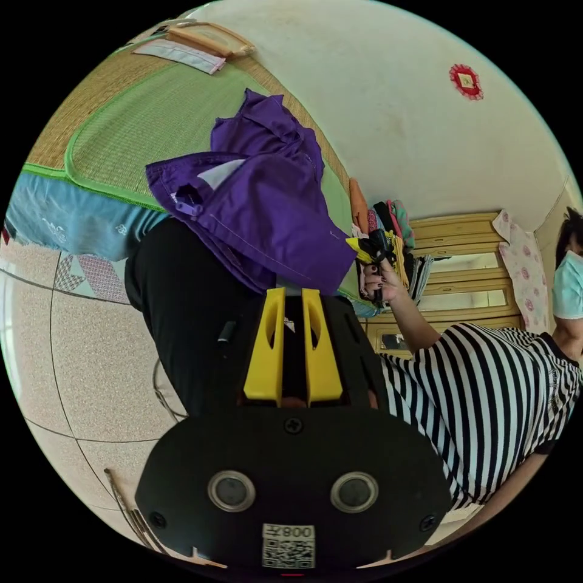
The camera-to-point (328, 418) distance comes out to 4.9 centimeters.
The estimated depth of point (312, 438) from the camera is 4.4 centimeters.
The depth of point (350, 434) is 4.4 centimeters.
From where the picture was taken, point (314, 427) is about 4.6 centimeters away.
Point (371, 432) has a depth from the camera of 4.3 centimeters.
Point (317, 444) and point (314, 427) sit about 0.6 centimeters from each other.
